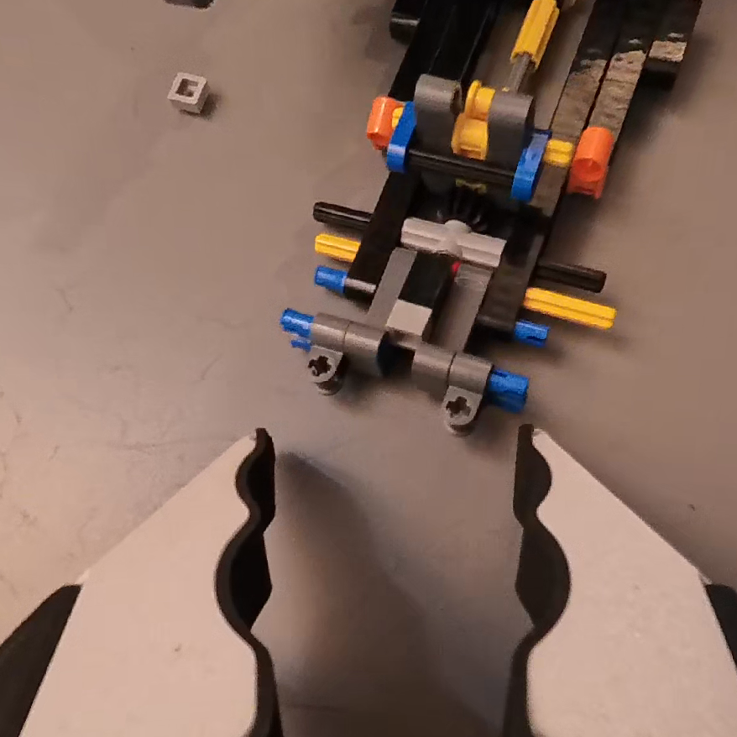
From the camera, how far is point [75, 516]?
15.7 cm
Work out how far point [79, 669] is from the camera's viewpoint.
7.4 cm
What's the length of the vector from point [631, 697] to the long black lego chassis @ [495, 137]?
11.5 cm
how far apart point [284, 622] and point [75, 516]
5.6 cm
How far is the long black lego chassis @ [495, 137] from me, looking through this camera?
14.9 cm
